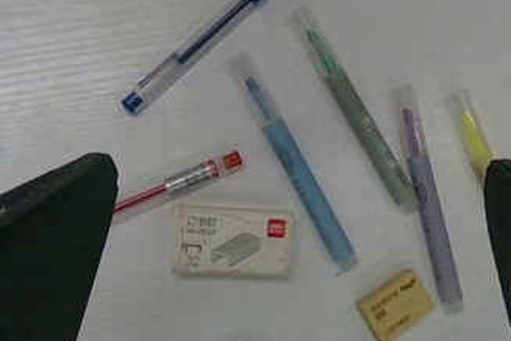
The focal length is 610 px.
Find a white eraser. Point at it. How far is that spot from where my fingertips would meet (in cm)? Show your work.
Where the fingertips would meet: at (296, 168), depth ≈ 14.9 cm
White eraser: at (225, 241), depth ≈ 28.0 cm
Forward = object depth - fingertip depth = 28.0 - 14.9 = 13.1 cm
Right of the fingertips ≈ -3.7 cm
Down from the fingertips ≈ 4.8 cm
Total distance = √(forward² + right² + down²) = √(13.1² + (-3.7)² + 4.8²) = 14.4 cm
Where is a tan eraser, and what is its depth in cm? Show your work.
Pixel: (399, 304)
Edge pixels: (368, 325), (423, 287)
Apparent size = √((423 - 368)² + (325 - 287)²) = 67 px
True size ≈ 3.3 cm
Depth = focal length · true size / apparent size = 610 · 3.3 / 67 = 30.0 cm
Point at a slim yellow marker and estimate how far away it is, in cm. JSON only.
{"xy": [461, 111], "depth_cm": 33.7}
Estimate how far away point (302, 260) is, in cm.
30.0
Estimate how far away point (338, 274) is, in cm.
30.3
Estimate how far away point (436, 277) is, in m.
0.31
